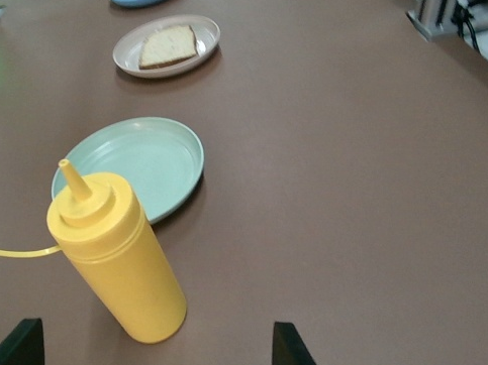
- Side offset from my fingertips to the yellow squeeze bottle at x=98, y=224 (centimetres)? Number only. Positive means right.
= -4.4
- Forward distance along the gripper's pointing direction, fingertips to the yellow squeeze bottle at x=98, y=224 (centimetres)? Number only.
= 8.3
- In the image seen by the wrist camera, must the arm shift upward or downward to aim at the yellow squeeze bottle at x=98, y=224?
= up
